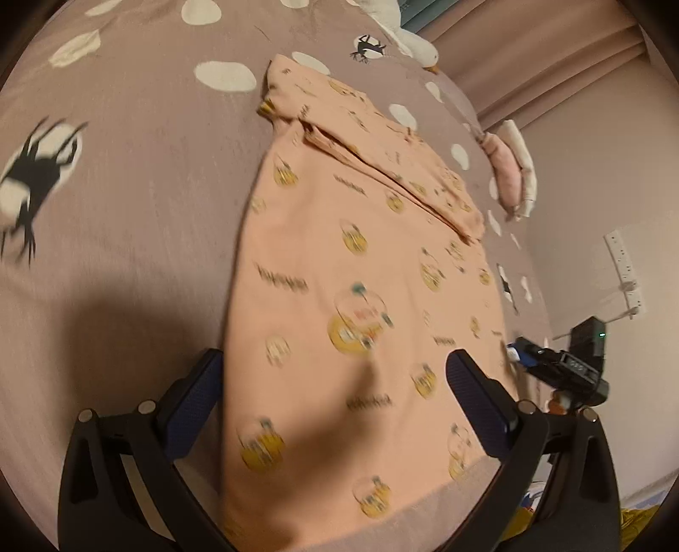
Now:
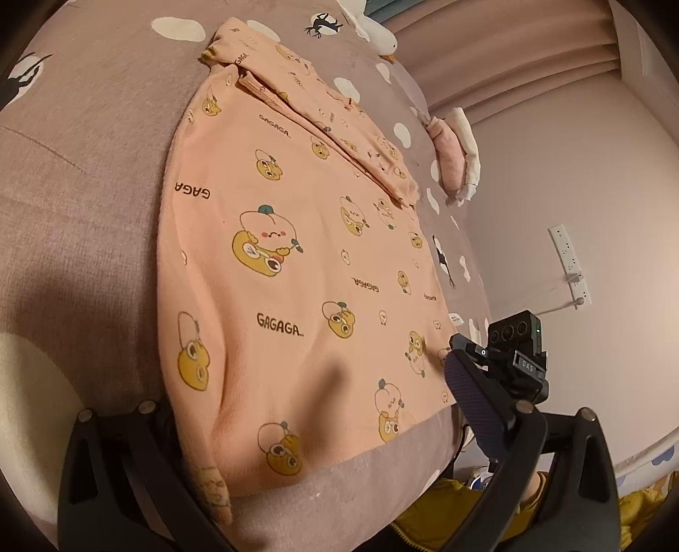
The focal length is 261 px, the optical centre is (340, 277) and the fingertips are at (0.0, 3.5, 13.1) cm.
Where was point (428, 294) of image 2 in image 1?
[496, 330]
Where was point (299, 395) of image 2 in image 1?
[392, 457]
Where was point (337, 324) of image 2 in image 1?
[422, 387]
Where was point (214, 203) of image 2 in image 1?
[312, 293]
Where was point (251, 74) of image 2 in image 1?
[317, 129]
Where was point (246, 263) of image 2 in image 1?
[343, 349]
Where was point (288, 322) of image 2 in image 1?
[382, 395]
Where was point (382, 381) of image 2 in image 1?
[455, 426]
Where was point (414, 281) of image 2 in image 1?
[484, 323]
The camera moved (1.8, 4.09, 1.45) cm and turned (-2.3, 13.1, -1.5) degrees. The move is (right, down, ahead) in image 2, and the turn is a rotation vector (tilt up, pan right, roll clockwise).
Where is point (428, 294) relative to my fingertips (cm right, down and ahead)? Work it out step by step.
Match in image 1: (496, 330)
Lens distortion: too large to triangulate
Depth ~ 32.0 cm
Right of the camera ~ 11.3 cm
Down from the camera ~ 2.1 cm
Offset = (right, down, depth) - fingertips = (11.3, 2.1, 32.0) - (0.0, 3.5, 13.1) = (11.3, -1.4, 18.9) cm
Would closing now pinch that exact spot? no
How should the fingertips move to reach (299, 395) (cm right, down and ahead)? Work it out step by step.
Match in image 1: (392, 457)
Lens distortion: too large to triangulate
Depth ~ 11.8 cm
Right of the camera ~ -2.0 cm
Down from the camera ~ 5.8 cm
Offset = (right, down, depth) - fingertips = (-2.0, 5.8, 11.8) - (0.0, 3.5, 13.1) = (-2.0, 2.3, -1.3) cm
Would closing now pinch that exact spot? no
